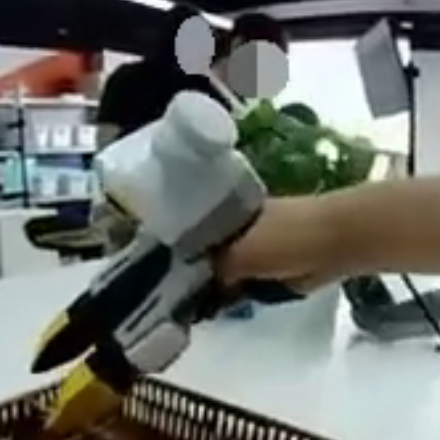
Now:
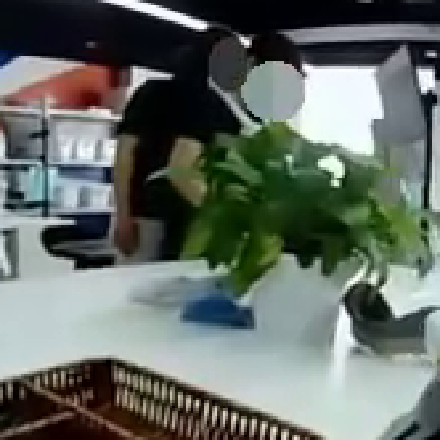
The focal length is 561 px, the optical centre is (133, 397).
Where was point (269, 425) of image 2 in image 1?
[288, 434]
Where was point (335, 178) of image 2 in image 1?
[330, 162]
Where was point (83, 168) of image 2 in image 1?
[60, 155]
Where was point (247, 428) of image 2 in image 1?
[265, 437]
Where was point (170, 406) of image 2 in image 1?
[182, 417]
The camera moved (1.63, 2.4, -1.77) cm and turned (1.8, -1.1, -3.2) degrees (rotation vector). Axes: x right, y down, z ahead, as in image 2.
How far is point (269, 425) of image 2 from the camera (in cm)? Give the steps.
Same point in image 1: (288, 434)
Lens distortion: small
Without the rotation = (288, 434) rotated by (-1.8, 1.1, 3.2) degrees = (297, 461)
Shift in y = 461 - 425 = 36 px
Pixels from centre = 461 - 397 = 64 px
Depth = (focal length * move down - pixels from centre * move ahead) / shift = (561 * 2.4 - 64 * (-1.77)) / 36 = (1346.4 - (-113.28)) / 36 = 1459.68 / 36 = 40.5 cm
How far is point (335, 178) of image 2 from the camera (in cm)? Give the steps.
Same point in image 1: (330, 162)
Lens distortion: too large to triangulate
Depth: about 67.7 cm
